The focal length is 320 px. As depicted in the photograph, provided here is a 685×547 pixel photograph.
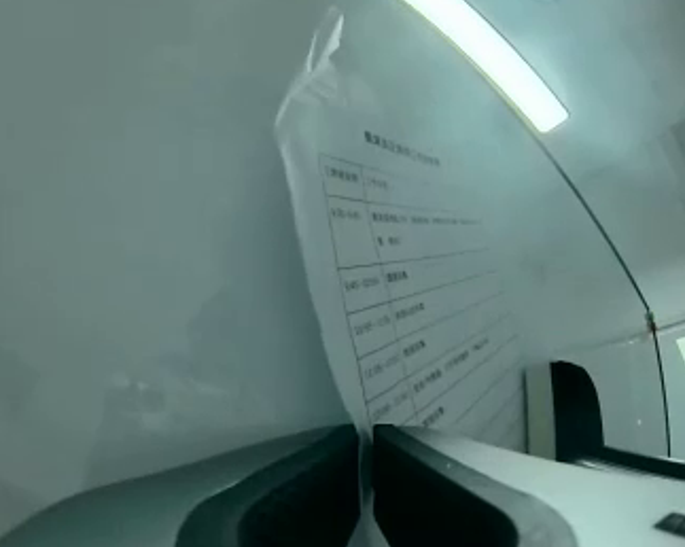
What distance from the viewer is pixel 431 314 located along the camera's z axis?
15.8 cm

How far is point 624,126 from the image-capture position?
51.44 inches

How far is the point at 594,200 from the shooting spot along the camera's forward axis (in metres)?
1.747

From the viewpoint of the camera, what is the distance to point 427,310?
0.514 ft

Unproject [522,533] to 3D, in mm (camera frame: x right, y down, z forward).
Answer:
(31, 46, 42)

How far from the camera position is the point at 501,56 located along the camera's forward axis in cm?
126.0

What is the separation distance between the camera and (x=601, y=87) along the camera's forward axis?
1.210 metres

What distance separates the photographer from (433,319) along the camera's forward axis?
0.158 m

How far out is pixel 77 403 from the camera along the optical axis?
7.5cm

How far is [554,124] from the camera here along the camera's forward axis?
4.651 ft
